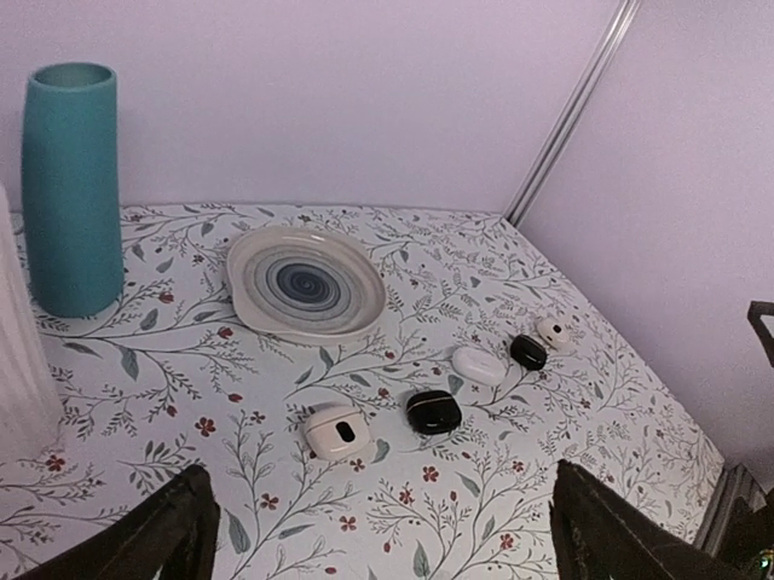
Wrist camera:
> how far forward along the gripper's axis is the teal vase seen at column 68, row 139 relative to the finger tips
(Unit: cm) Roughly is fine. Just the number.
17
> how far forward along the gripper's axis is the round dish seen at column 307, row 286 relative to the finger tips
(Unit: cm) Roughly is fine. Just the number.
35
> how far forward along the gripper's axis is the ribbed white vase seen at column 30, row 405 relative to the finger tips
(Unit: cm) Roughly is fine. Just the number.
8
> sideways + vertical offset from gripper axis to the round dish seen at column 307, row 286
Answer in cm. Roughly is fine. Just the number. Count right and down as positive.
[-9, 11]
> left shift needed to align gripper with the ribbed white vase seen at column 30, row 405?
yes
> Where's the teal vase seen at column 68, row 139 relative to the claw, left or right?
left
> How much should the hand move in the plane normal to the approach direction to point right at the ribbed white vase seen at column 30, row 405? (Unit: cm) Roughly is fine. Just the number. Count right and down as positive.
[-23, 7]
